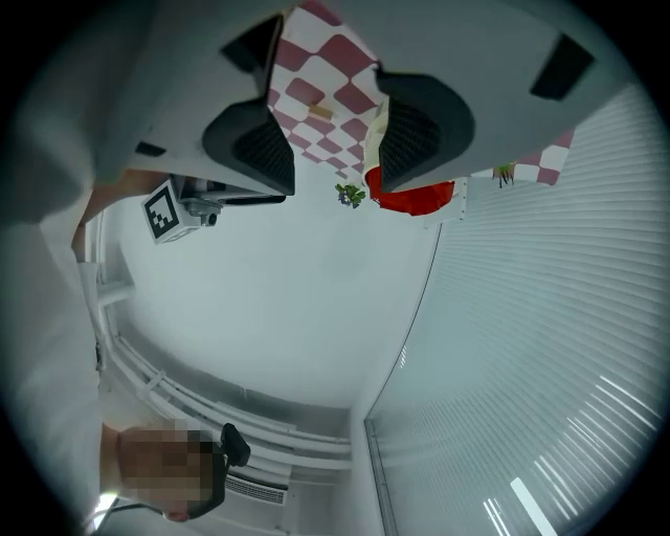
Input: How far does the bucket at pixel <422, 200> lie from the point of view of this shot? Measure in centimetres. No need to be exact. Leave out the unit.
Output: 32
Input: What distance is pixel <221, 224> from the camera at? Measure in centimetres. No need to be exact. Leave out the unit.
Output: 100
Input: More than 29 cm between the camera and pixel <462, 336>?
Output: yes
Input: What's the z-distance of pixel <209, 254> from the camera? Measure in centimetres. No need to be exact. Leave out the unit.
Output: 103
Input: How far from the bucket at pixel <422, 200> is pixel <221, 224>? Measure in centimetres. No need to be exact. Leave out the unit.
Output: 125
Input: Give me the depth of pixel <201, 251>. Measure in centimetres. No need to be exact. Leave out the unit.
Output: 103
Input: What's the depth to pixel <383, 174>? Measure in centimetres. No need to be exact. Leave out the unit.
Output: 8
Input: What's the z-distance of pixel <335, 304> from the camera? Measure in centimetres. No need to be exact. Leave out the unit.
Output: 108
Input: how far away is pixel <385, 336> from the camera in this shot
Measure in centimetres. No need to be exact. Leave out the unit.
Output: 109
